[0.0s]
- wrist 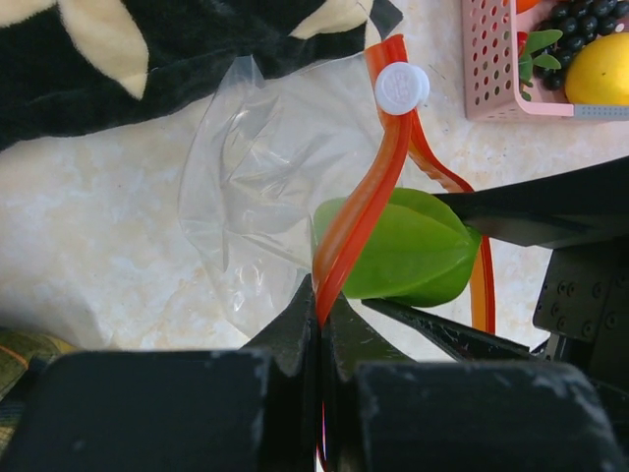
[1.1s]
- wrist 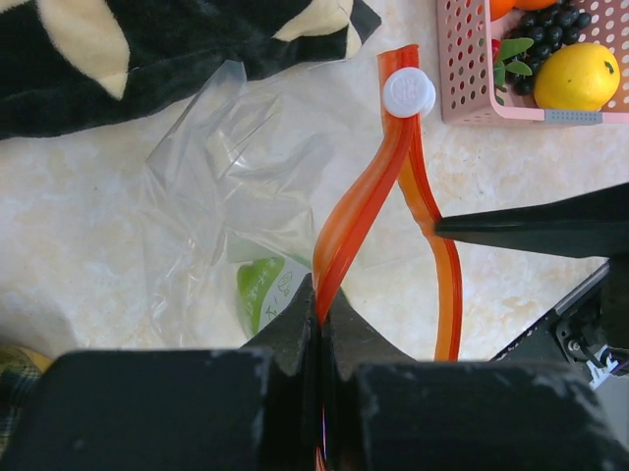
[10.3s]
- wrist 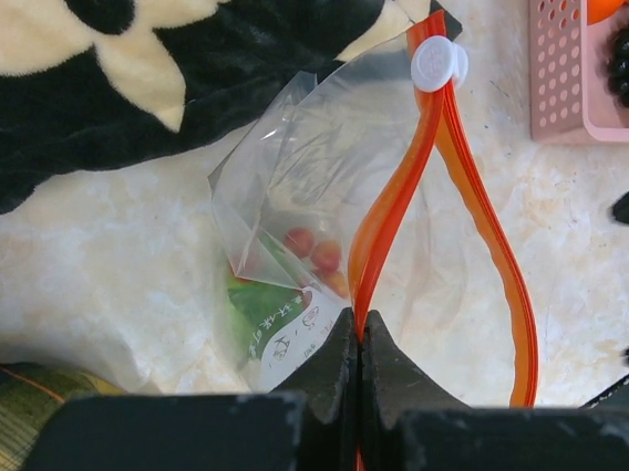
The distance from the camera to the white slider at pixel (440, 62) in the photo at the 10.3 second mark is 13 cm.
